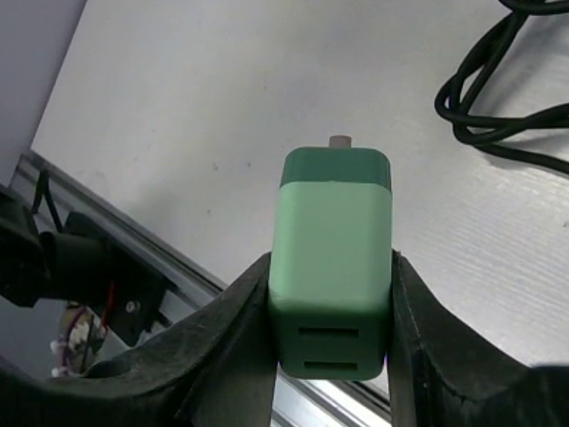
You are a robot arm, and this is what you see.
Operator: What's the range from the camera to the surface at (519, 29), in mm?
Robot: Approximately 306mm.
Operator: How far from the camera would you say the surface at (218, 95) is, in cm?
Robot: The camera is 54cm from the surface at (218, 95).
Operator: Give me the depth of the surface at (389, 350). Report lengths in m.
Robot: That's 0.08m.
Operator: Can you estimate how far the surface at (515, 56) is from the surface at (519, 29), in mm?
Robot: Approximately 30mm.
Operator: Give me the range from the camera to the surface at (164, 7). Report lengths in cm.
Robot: 64cm from the camera.
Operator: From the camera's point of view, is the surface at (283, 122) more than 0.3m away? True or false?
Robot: true
